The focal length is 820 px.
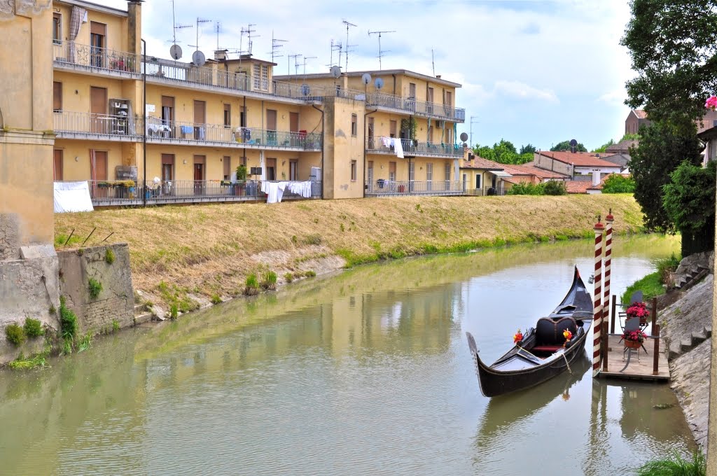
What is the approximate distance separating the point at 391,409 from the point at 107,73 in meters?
24.8

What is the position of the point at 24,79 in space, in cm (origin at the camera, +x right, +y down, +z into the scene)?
(-831, -395, 2052)

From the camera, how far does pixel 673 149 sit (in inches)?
1420

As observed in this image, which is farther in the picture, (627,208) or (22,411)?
(627,208)

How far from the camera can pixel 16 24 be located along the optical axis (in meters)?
20.3

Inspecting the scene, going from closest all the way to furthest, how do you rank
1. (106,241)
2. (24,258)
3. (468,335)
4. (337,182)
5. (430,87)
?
1. (468,335)
2. (24,258)
3. (106,241)
4. (337,182)
5. (430,87)

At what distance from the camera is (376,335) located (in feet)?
84.2

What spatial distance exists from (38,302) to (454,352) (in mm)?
11253

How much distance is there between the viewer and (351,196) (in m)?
53.3

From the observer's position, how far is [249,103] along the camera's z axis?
4741cm

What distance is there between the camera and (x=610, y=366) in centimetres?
1975

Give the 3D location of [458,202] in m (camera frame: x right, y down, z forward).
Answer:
(7.11, -2.52, 58.72)

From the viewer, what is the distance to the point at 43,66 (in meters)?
20.8

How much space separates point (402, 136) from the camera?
6138cm

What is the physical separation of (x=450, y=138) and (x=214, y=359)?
49.1 metres

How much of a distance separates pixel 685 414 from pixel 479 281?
20893 mm

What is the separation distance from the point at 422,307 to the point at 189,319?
28.6 feet

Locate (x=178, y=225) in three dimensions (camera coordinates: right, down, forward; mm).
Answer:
(-7395, -505, 33906)

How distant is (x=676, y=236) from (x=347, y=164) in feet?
83.3

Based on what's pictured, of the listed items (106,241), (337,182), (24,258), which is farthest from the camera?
(337,182)

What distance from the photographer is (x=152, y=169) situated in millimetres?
40375

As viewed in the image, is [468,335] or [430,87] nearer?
[468,335]
